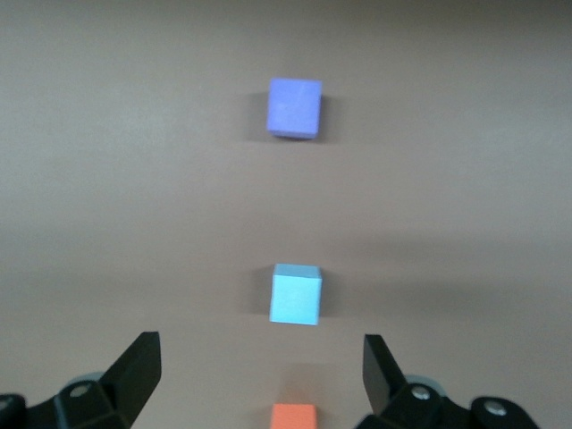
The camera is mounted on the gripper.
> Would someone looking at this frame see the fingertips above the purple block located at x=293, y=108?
No.
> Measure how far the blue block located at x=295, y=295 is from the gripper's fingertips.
Approx. 0.271m.
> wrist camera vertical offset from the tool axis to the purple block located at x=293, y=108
Up: 0.157m.
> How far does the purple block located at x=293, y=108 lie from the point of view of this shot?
Approx. 0.410m.
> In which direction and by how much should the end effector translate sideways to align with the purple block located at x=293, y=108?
Right: 0.020m.
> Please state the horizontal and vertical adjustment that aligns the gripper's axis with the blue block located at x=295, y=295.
Right: 0.022m; down: 0.070m.
